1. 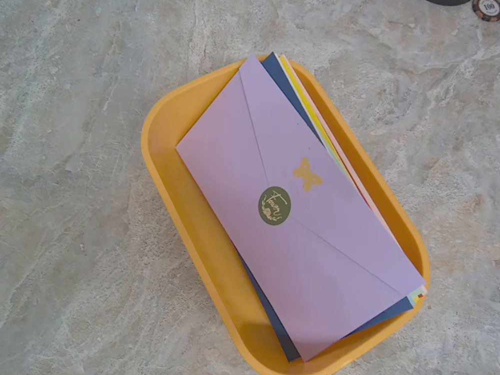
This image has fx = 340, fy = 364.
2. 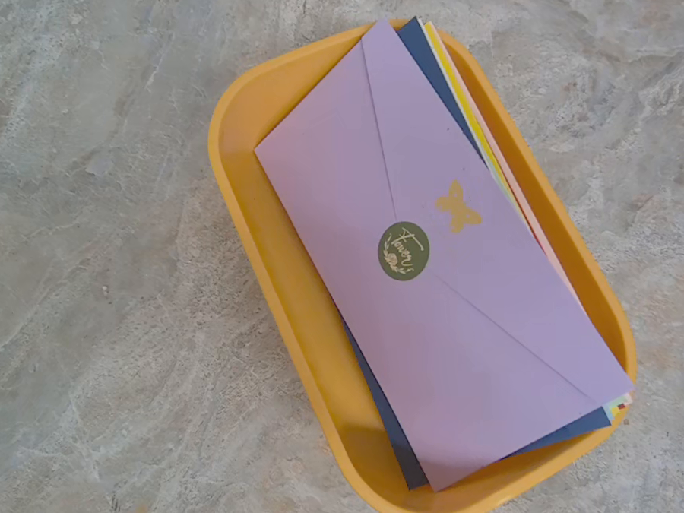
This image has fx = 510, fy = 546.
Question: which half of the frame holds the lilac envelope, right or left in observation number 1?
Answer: right

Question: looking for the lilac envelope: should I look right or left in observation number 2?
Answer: right

